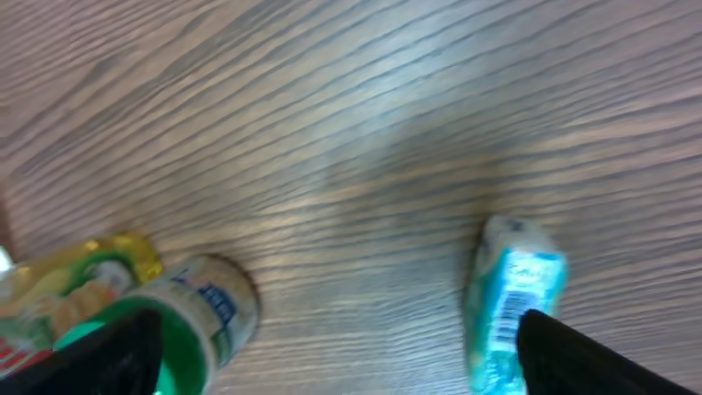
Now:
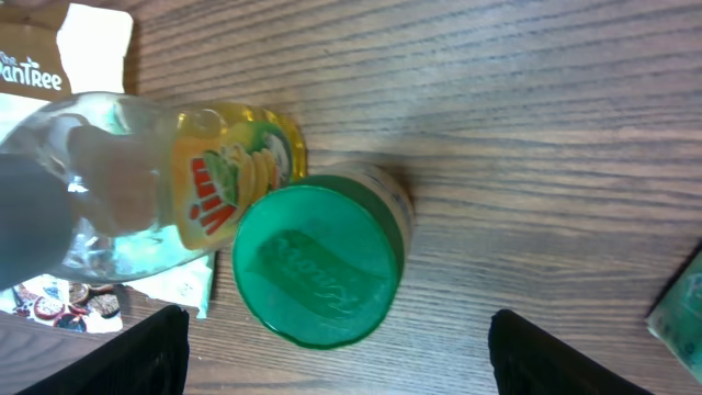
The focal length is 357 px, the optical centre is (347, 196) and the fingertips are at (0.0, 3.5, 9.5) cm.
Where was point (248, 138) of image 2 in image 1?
[63, 282]
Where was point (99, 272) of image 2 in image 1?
out of view
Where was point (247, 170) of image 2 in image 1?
[63, 311]
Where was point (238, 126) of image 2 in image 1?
[50, 276]
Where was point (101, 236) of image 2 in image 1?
out of view
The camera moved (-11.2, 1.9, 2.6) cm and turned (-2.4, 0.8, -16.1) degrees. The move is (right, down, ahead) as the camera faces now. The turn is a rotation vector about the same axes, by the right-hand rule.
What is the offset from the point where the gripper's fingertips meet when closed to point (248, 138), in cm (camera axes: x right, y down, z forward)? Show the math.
Same point in image 1: (63, 282)
Lens distortion: small
Without the rotation = (63, 282) rotated by (2.4, -0.8, 16.1) degrees = (45, 184)
Disparity in x = 45 - 248 = -203 px
Pixels from centre = 45 - 347 = -302 px
Depth = (focal length * move right - pixels from centre * move ahead) / disparity = (357 * (-11.2) - (-302) * 2.6) / (-203) = (-3998.4 - (-785.2)) / (-203) = -3213.2 / (-203) = 15.8 cm
Right of the camera = (x - centre x) * depth / focal length = (248 - 347) * 15.8 / 357 = -4.4 cm
Down from the camera = (y - centre y) * depth / focal length = (138 - 196) * 15.8 / 357 = -2.6 cm
From the fingertips = (right, down, depth) - fingertips = (-4.4, -2.6, 15.8) - (0.0, 3.5, 9.5) = (-4.4, -6.1, 6.3) cm
Between the fingers? no
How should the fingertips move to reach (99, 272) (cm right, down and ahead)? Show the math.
Same point in image 1: out of view, so can't triangulate
Estimated depth ≈ 9.6 cm
Right of the camera = (x - centre x) * depth / focal length = (99 - 347) * 9.6 / 357 = -6.7 cm
Down from the camera = (y - centre y) * depth / focal length = (272 - 196) * 9.6 / 357 = 2.0 cm
From the fingertips = (right, down, depth) - fingertips = (-6.7, 2.0, 9.6) - (0.0, 3.5, 9.5) = (-6.7, -1.5, 0.1) cm
Between the fingers? no
